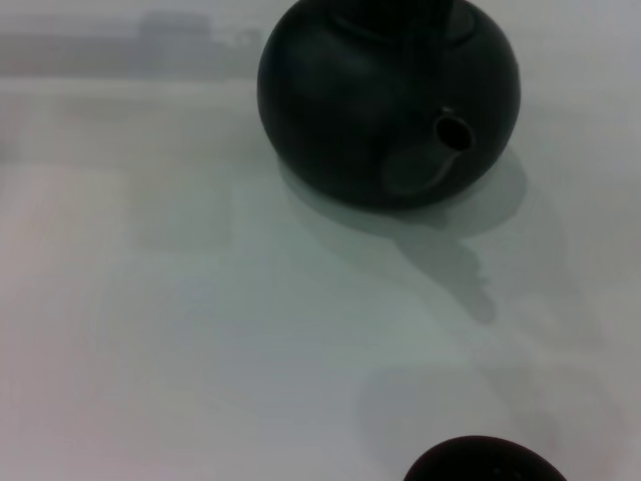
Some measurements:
[request] Depth to the point at <215, 267>, please. Roughly is fine. Spell it out.
[reply] Twenty-eight centimetres.
[request] Does the gap between the lens and the teapot at <386, 95> exceed 12 centimetres? (Y/N)
[reply] Y.
[request] Which lies at a shorter distance from the camera: the point at <163, 450> or the point at <476, 328>?
[reply] The point at <163, 450>.
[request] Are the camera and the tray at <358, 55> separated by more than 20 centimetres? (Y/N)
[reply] Tray not visible.
